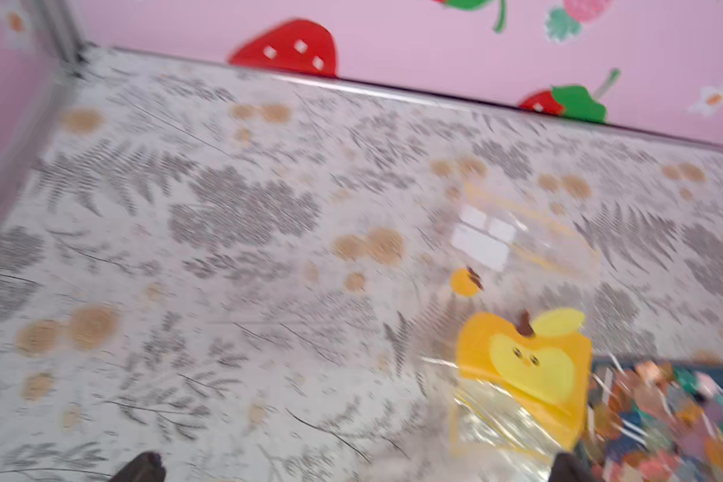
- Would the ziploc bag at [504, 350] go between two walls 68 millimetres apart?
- no
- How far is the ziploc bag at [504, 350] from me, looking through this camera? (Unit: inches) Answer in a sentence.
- Seen from the camera, the ziploc bag at [504, 350] lies at a depth of 13.6 inches.
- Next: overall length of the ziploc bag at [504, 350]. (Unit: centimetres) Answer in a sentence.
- Tip to tip, the ziploc bag at [504, 350] measures about 28.0 centimetres.
